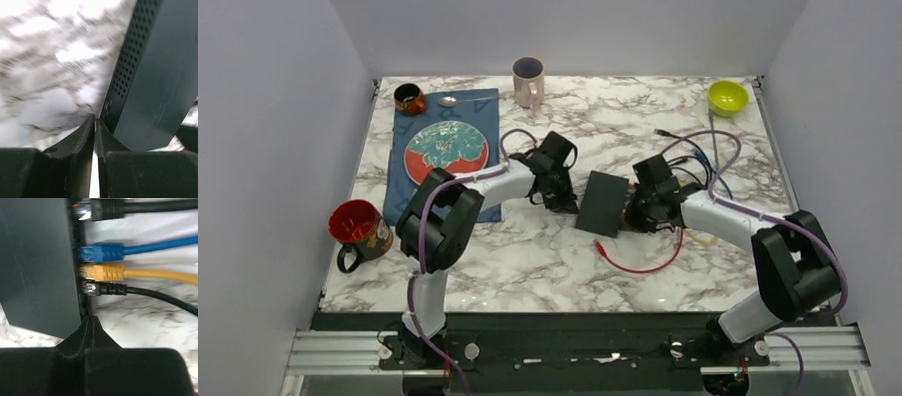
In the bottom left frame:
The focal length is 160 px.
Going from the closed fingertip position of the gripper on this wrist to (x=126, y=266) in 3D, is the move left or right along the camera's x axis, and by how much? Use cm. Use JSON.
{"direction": "right", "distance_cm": 2.9}

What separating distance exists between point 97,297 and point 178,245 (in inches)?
3.17

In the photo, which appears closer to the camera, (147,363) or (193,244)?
(147,363)

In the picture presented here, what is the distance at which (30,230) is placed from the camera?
118 millimetres

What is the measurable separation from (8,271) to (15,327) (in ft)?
0.390

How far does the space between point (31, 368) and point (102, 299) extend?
4.92 inches

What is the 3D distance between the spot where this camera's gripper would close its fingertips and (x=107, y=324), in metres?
0.025

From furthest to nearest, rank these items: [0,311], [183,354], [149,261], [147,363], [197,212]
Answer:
[0,311]
[183,354]
[149,261]
[197,212]
[147,363]

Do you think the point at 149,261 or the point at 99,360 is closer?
the point at 99,360

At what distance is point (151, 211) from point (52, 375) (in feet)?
0.357

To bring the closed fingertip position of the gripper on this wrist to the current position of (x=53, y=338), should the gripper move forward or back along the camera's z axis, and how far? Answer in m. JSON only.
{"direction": "forward", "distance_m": 0.063}

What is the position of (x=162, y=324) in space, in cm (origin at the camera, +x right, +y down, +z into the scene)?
(5.7, 2.4, 14.4)

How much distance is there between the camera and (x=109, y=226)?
121 mm

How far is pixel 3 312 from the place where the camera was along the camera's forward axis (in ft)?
0.743

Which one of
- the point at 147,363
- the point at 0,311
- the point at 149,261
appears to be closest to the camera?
the point at 147,363

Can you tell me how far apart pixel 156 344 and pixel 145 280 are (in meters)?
0.067

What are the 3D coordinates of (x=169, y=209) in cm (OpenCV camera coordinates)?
(4.4, -5.4, 10.0)

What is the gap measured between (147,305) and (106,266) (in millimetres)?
50

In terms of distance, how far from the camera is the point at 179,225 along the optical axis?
105 millimetres

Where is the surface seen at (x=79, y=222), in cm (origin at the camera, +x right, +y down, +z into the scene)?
(-1.4, -5.5, 11.9)

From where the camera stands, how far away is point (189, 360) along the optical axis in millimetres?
152

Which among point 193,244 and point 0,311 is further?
point 0,311

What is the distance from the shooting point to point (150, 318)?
14.6cm

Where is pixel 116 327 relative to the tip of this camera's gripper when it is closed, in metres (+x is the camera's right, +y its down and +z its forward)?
(0.024, 0.011, 0.016)

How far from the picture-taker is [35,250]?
4.93 inches

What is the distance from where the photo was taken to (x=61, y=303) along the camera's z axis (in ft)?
0.462

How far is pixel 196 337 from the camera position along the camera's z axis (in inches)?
5.44
